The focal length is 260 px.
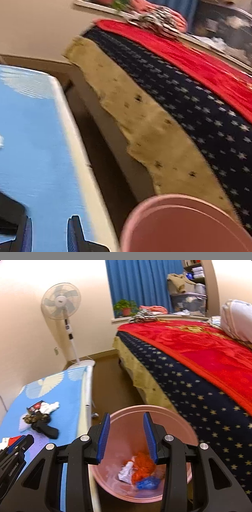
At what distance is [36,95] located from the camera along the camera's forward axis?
1.393ft

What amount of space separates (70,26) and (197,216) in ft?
4.78

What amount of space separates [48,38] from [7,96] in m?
1.24

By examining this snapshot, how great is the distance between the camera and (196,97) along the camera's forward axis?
0.51 metres

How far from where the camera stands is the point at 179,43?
1096mm

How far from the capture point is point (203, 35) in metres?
2.42

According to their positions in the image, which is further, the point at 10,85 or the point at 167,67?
the point at 167,67

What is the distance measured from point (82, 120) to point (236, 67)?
1.69 meters

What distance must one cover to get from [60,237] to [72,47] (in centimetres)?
112.2

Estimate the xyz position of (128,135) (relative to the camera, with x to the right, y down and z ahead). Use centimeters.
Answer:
(0.6, 2.4, 69.9)

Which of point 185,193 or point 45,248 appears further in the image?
point 185,193

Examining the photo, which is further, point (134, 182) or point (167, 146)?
point (134, 182)

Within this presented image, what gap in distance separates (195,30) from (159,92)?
87.89 inches

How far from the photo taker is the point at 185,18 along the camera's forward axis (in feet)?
8.09

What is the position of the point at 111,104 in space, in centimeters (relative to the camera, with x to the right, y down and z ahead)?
(-4.3, -6.5, 79.7)

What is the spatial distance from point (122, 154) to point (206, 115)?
30.5cm

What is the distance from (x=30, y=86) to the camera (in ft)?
1.49

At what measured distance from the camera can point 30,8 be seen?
4.465ft

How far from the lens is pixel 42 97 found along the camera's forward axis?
423 millimetres

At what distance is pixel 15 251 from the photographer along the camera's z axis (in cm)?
7.7

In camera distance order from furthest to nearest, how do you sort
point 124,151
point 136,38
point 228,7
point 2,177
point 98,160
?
point 228,7 > point 98,160 > point 136,38 > point 124,151 > point 2,177

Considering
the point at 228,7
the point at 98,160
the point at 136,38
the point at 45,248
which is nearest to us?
the point at 45,248

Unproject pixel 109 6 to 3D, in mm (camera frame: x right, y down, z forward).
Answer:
(-71, -873, 1763)
